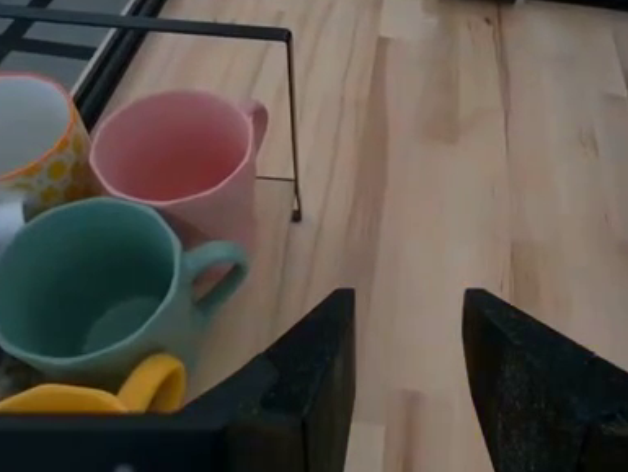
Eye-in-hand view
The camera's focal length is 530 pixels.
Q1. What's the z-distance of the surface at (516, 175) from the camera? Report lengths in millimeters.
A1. about 474 millimeters

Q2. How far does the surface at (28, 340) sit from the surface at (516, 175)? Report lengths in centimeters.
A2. about 39.9 centimeters

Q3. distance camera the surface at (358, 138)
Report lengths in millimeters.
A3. about 502 millimeters

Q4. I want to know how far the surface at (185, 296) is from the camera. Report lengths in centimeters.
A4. about 26.6 centimeters

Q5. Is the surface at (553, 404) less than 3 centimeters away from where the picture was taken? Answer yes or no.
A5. no

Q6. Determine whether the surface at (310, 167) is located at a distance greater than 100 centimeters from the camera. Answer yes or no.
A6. no

